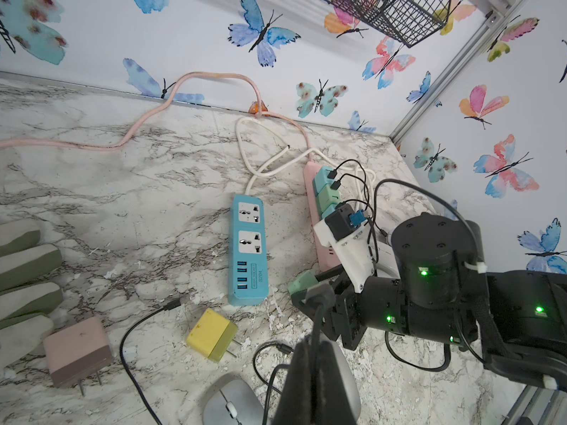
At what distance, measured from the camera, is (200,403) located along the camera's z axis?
27.3 centimetres

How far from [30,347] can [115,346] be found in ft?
0.21

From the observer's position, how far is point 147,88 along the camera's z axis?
19.30 inches

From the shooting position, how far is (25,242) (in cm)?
29.0

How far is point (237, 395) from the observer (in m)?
0.29

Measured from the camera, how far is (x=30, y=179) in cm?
33.3

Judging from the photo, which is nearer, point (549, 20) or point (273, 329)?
point (273, 329)

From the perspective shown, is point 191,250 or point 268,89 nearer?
point 191,250

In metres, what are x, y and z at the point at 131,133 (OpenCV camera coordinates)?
(-0.244, -0.121, 0.419)

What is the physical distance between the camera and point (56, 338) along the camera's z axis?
0.808 feet

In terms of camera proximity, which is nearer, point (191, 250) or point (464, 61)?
point (191, 250)

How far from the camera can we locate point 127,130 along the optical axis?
422mm

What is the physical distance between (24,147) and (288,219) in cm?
37.4

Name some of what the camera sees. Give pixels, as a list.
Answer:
- black cable (319,312)

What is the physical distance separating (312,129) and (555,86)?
567mm

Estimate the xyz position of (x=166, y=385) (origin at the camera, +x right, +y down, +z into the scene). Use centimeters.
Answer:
(-12.7, 17.7, 27.2)

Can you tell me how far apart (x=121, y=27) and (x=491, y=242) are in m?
0.93

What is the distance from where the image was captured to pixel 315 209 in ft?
1.52
